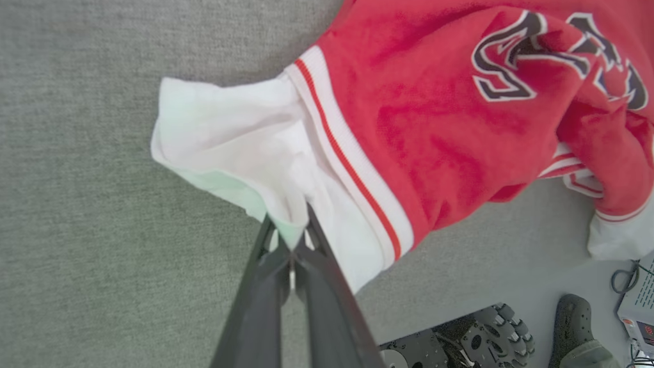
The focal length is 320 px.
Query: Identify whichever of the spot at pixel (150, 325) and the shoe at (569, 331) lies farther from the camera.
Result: The shoe at (569, 331) is the farther one.
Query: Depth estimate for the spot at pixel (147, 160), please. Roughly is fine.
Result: Roughly 112 mm.
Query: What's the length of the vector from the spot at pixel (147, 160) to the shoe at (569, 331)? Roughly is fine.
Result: Estimated: 1012 mm.
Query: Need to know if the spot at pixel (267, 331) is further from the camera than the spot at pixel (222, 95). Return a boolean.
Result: False
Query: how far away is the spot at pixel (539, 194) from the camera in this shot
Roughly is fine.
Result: It's 237 mm away.
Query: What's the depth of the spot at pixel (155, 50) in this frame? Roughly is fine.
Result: I'd estimate 105 mm.
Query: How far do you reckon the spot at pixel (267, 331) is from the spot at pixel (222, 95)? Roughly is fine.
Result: It comes to 78 mm.
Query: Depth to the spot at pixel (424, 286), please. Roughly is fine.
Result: Close to 207 mm.
